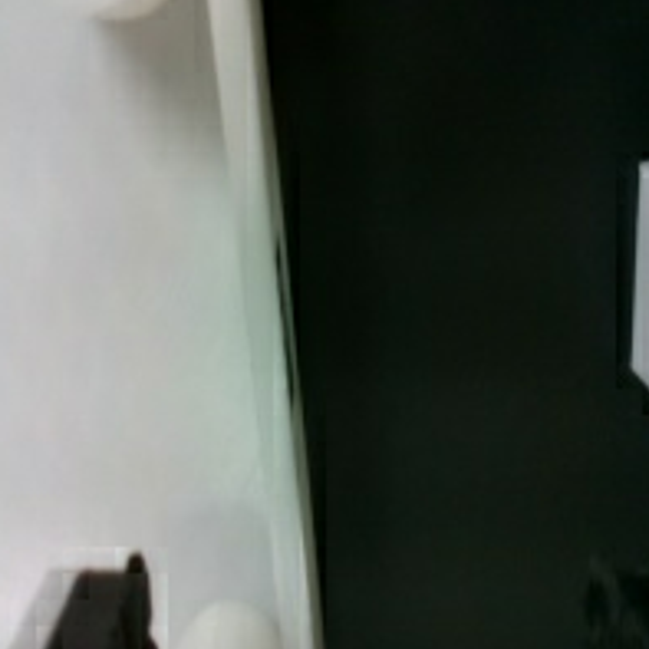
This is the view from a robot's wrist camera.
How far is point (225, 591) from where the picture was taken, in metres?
0.14 metres.
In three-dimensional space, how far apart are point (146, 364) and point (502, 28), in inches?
4 inches.
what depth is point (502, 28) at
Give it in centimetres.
12 centimetres.
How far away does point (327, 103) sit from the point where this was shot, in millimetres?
120 millimetres.
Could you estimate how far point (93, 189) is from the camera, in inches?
5 inches.
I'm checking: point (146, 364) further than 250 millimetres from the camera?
No.
